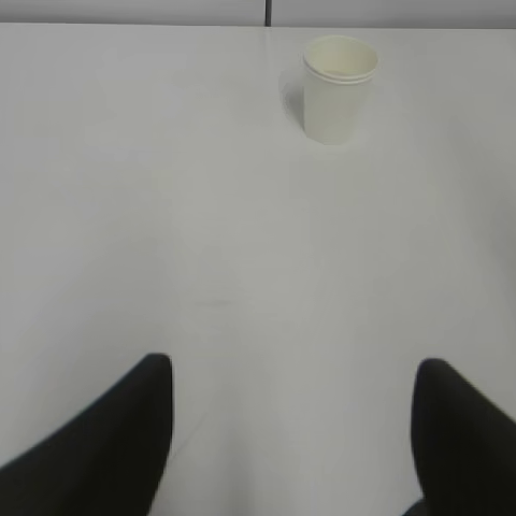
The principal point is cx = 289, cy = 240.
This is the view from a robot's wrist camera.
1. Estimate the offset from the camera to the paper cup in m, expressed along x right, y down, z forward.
(0.051, -0.178, 0.534)
